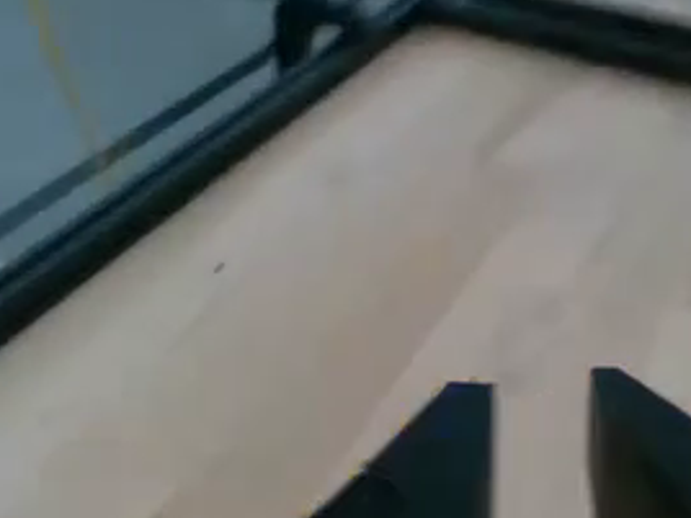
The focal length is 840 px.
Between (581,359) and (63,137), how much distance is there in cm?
200.1

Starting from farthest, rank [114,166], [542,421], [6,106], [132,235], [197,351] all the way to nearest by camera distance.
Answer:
[6,106]
[114,166]
[132,235]
[197,351]
[542,421]

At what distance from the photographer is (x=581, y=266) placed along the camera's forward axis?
0.404 metres

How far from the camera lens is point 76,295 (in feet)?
1.320

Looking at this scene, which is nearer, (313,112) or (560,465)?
(560,465)

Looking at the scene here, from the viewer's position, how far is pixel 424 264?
0.410 metres

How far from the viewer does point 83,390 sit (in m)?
0.356

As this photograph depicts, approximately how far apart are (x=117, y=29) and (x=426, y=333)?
2513 millimetres

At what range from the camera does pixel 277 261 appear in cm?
41.6

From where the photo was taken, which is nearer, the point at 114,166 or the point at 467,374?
the point at 467,374

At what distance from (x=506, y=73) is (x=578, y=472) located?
0.333 meters

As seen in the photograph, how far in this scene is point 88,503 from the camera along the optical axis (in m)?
0.312

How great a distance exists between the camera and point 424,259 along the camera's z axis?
0.414 meters

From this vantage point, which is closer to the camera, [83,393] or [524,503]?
[524,503]

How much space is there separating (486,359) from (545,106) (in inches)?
9.20

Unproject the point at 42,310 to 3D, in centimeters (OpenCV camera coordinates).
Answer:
(-13.2, 2.3, 39.0)

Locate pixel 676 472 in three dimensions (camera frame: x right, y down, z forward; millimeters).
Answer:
(30, 19, 72)

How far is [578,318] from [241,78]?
83.14 inches

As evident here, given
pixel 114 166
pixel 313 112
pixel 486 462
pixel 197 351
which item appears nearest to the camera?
pixel 486 462

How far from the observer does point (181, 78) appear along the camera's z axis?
240.0cm

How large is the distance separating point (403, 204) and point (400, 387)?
0.132 m

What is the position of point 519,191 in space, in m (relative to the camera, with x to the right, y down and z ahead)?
(0.097, -0.037, 0.456)

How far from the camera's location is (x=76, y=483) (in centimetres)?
31.9
